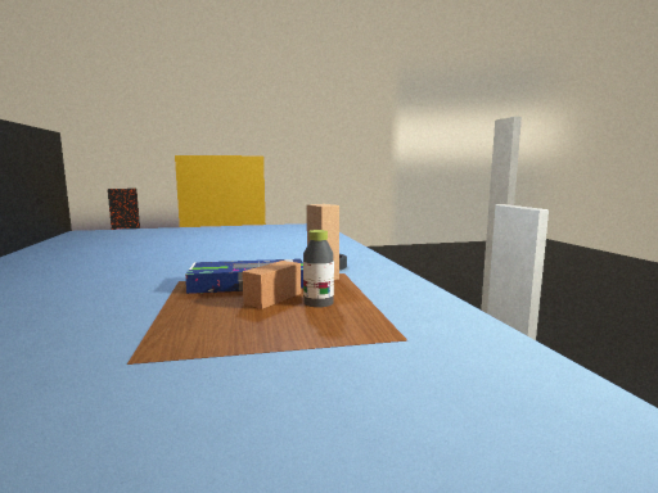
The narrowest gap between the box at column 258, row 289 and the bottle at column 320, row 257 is 2.9 cm.
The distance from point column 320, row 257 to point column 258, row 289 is 11.2 cm.
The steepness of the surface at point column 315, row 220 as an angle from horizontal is 90 degrees.
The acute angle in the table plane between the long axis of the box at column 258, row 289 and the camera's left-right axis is 55 degrees.
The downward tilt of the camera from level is 11 degrees.
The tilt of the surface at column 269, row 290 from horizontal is 90 degrees.
